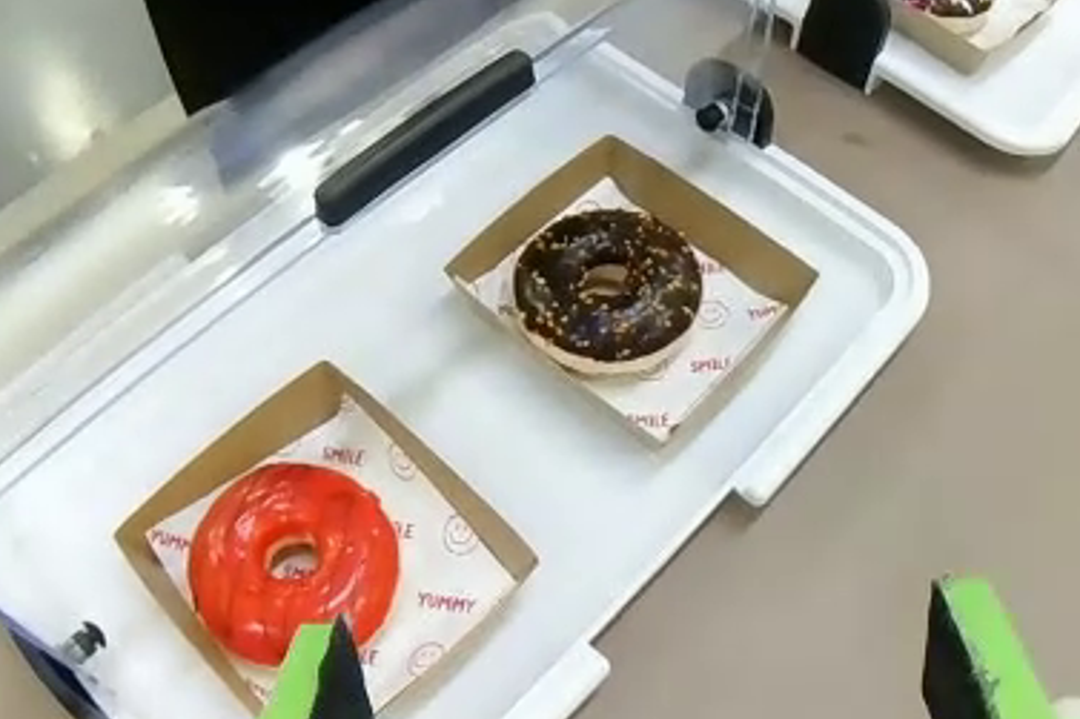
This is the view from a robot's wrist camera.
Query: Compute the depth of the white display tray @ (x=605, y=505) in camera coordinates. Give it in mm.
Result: 469 millimeters, roughly.
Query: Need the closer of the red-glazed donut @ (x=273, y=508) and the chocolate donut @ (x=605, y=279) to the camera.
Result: The red-glazed donut is closer to the camera.
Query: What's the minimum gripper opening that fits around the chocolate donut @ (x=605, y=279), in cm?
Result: roughly 9.0 centimeters
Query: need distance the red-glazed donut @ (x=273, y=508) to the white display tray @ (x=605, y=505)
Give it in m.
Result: 0.149 meters
